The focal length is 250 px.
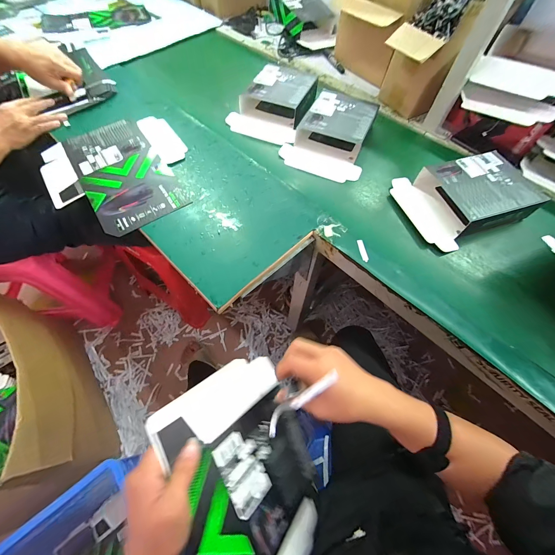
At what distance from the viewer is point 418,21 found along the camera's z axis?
1.980 feet

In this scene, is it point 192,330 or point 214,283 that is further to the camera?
point 192,330

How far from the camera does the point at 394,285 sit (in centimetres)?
45.3

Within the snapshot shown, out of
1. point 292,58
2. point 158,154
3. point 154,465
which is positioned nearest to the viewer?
point 154,465

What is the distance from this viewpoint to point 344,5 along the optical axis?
0.765 meters

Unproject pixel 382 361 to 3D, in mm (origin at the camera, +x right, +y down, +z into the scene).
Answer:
(251, 202, 611)

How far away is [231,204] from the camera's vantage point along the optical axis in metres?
0.557

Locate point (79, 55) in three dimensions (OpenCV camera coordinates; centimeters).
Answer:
(-61.0, -68.2, 78.3)

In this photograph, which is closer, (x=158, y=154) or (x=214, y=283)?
(x=214, y=283)

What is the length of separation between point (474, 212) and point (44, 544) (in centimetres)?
153.5

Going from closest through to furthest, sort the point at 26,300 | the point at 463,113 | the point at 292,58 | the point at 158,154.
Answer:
1. the point at 158,154
2. the point at 463,113
3. the point at 292,58
4. the point at 26,300

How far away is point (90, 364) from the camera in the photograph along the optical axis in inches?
43.25

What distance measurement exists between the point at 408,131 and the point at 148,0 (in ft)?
4.142

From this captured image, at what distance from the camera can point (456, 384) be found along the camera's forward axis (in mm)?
1113

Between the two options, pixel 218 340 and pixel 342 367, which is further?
pixel 218 340

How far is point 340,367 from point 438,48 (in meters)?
0.733

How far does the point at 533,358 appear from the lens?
0.412m

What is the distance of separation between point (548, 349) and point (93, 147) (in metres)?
1.033

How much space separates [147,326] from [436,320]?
119.2 cm

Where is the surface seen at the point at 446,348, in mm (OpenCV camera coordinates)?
(300, 127, 453)

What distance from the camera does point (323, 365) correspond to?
13.10 inches

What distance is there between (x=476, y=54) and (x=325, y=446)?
3.025 ft

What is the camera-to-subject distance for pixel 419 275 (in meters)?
0.469
